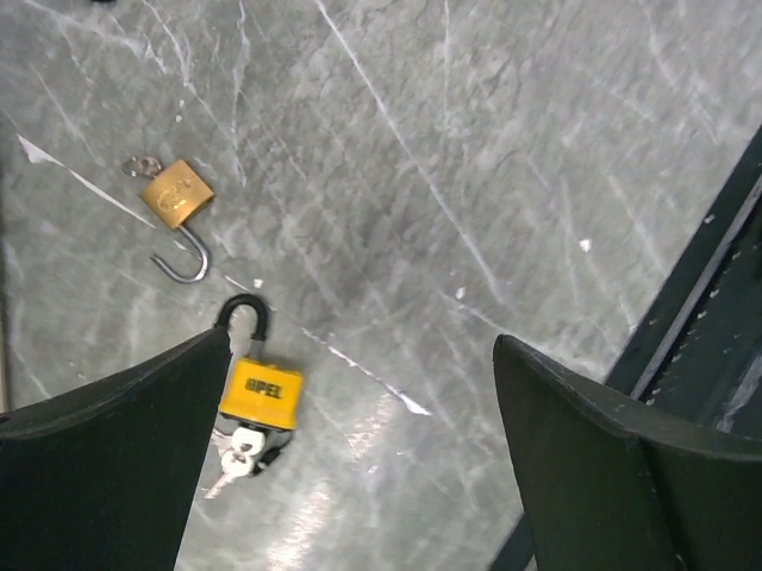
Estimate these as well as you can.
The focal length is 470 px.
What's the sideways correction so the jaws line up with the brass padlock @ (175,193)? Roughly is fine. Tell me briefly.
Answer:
Something like 127 mm to the left.
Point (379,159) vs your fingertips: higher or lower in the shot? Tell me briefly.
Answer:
Point (379,159) is higher in the shot.
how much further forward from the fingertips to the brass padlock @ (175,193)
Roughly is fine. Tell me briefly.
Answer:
The brass padlock @ (175,193) is 153 mm ahead.
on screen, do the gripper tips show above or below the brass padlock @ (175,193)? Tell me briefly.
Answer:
In the camera image, the gripper tips are below the brass padlock @ (175,193).
